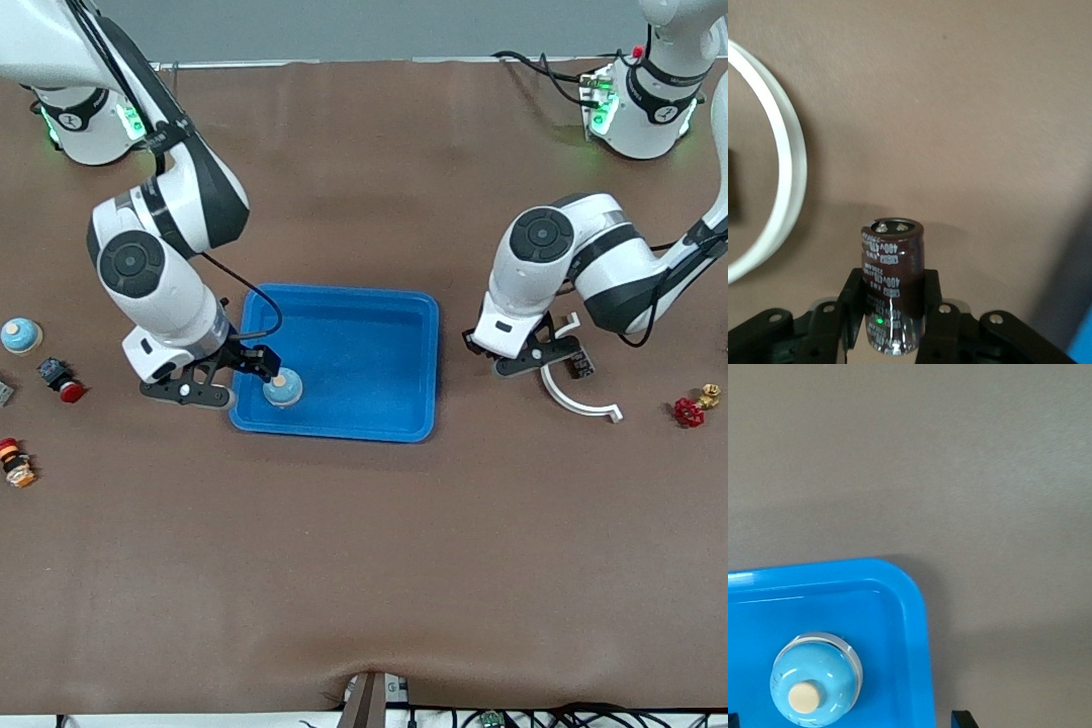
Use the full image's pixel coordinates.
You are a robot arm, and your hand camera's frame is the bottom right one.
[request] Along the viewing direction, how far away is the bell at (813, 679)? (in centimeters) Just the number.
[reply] 22.7
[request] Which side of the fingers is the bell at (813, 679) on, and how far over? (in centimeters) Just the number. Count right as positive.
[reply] -2.4
